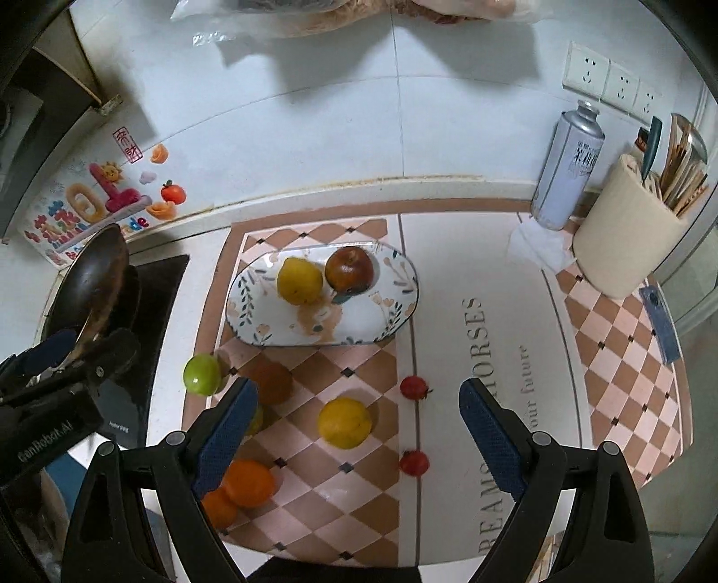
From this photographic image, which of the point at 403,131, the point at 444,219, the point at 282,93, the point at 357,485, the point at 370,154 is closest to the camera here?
the point at 357,485

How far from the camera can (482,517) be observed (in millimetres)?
227

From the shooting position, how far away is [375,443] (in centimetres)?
29.4

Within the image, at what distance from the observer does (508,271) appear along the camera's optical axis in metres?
0.378

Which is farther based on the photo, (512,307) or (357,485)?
(512,307)

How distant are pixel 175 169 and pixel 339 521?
1.996 ft

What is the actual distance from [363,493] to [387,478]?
34mm

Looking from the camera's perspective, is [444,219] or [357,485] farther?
[444,219]

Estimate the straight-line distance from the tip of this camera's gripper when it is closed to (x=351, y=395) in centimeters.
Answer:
21.1

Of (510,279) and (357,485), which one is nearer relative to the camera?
(357,485)

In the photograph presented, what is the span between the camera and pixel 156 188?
41.2cm

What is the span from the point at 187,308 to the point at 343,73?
1.493 feet

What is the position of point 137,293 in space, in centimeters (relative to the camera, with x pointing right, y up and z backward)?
(-40.5, 2.0, -39.2)

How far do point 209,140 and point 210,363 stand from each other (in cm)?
35.3

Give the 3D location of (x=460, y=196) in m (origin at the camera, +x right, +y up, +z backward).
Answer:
(0.190, 0.200, -0.458)

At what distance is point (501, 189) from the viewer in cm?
43.4

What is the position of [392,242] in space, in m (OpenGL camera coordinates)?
(0.056, 0.099, -0.431)

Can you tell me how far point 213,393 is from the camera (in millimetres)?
328

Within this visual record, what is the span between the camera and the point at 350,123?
0.350m

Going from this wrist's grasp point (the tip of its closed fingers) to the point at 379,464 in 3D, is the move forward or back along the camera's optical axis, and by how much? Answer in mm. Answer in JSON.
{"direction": "forward", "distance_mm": 152}

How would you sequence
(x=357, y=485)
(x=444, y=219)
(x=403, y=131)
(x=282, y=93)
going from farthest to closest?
(x=444, y=219), (x=403, y=131), (x=282, y=93), (x=357, y=485)

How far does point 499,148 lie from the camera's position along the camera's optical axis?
1.207 feet

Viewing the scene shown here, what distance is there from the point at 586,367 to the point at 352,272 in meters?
0.361

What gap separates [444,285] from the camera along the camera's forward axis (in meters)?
0.382

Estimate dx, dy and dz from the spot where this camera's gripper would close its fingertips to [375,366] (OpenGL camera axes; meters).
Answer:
(0.022, -0.041, -0.211)

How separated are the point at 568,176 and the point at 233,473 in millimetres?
619

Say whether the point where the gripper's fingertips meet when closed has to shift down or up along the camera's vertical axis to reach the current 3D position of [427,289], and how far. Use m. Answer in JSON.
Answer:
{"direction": "up", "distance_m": 0.057}
